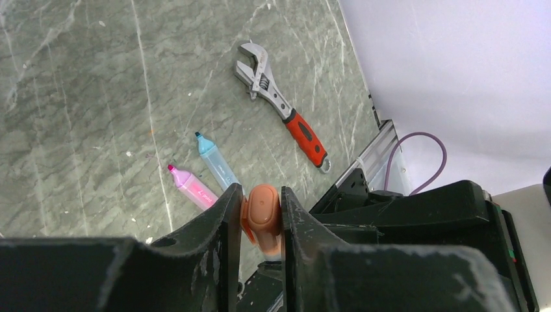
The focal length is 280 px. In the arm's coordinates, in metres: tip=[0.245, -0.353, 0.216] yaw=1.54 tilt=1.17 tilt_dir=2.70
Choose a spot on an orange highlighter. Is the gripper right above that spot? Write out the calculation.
Orange highlighter: pixel (260, 209)
Going straight down, the gripper lands at: (139, 189)
Error right in the picture ≈ -0.019 m (measured in the arm's xy plane; from this camera angle, the point appears right of the landing spot)
Error up in the picture ≈ -0.009 m
Picture right, in the arm's axes = (cos(yaw), sin(yaw)) = (cos(1.54), sin(1.54)) = (0.031, 1.000)
Picture up, in the arm's axes = (-sin(yaw), cos(yaw)) = (-1.000, 0.031)
Move = error right * picture right + error up * picture up = -0.019 * (0.031, 1.000) + (-0.009) * (-1.000, 0.031) = (0.008, -0.019) m
Target = tip + move = (0.245, -0.353) + (0.008, -0.019) = (0.253, -0.372) m
Distance to move = sqrt(0.008^2 + (-0.019)^2) = 0.021 m
Lined up (within 0.02 m)? 0.021 >= 0.02, so no
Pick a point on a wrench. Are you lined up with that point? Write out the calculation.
Wrench: pixel (255, 77)
Going straight down, the gripper lands at: (139, 189)
Error right in the picture ≈ 0.131 m
Error up in the picture ≈ 0.152 m
Picture right, in the arm's axes = (cos(yaw), sin(yaw)) = (cos(1.54), sin(1.54)) = (0.031, 1.000)
Picture up, in the arm's axes = (-sin(yaw), cos(yaw)) = (-1.000, 0.031)
Move = error right * picture right + error up * picture up = 0.131 * (0.031, 1.000) + 0.152 * (-1.000, 0.031) = (-0.148, 0.136) m
Target = tip + move = (0.245, -0.353) + (-0.148, 0.136) = (0.097, -0.217) m
Distance to move = sqrt((-0.148)^2 + 0.136^2) = 0.201 m
Lined up (within 0.02 m)? 0.201 >= 0.02, so no
